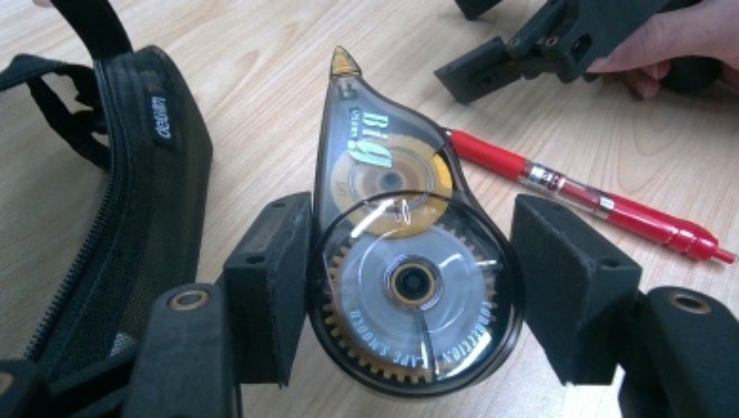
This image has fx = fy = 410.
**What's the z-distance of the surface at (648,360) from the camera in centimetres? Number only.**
6.5

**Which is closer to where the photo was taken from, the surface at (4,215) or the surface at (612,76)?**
surface at (4,215)

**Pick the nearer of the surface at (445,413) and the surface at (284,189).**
surface at (445,413)

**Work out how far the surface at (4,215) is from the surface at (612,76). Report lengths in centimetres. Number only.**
33.3

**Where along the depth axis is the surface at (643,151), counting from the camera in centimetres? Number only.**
21.3

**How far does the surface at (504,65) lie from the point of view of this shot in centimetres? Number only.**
19.9

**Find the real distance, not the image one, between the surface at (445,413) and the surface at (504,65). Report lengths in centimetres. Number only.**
15.7

